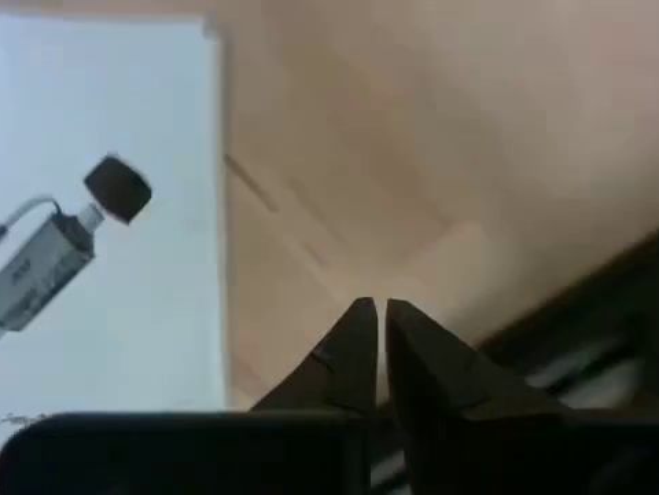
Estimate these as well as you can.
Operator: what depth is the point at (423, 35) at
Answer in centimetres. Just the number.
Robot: 10.1
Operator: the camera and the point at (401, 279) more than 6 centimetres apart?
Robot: yes
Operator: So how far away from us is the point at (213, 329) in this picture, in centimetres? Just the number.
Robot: 13.3
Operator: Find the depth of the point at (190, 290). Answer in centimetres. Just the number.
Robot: 12.7
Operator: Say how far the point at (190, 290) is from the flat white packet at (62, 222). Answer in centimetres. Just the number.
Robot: 3.7
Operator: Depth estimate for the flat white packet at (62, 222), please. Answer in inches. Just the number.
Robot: 4.7
